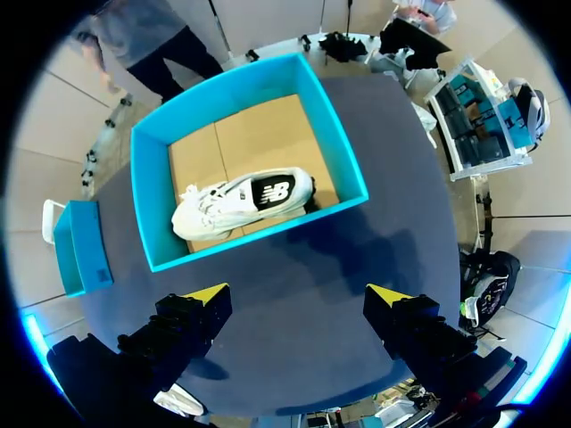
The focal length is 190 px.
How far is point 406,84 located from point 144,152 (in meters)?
1.882

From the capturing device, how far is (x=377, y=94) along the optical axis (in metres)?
0.393

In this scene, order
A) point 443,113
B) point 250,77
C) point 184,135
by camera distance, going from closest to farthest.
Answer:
point 250,77
point 184,135
point 443,113

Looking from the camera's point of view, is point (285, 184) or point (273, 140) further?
point (273, 140)

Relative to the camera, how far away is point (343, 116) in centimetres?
39.0

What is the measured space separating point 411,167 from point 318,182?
0.799 feet

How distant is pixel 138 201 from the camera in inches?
9.74

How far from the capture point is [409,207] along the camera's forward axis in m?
0.392

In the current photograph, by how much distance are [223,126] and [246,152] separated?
0.098 metres

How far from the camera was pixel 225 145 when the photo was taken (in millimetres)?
380

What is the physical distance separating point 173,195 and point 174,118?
181mm

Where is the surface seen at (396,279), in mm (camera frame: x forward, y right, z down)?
(391, 236, 145)

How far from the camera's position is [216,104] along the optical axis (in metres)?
0.321

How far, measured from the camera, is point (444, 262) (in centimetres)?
39.4

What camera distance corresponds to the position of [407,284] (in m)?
0.392

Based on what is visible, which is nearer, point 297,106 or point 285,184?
point 285,184

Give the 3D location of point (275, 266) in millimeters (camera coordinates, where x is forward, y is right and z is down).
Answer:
(386, -49, 99)

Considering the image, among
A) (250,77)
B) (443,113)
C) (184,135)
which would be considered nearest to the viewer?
(250,77)

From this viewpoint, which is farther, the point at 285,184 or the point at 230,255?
the point at 230,255

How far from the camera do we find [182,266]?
0.383 m

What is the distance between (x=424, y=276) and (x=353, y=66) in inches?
66.55

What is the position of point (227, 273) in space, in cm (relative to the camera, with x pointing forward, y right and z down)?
(38.4, -15.6, 12.0)

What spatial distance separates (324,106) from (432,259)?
1.449 ft
